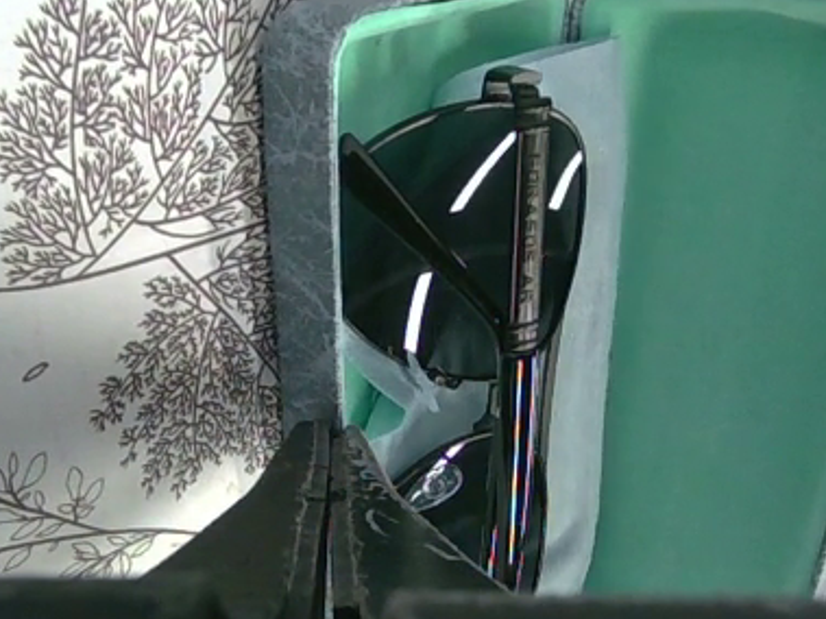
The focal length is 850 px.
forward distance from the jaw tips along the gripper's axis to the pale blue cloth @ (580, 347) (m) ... 0.04
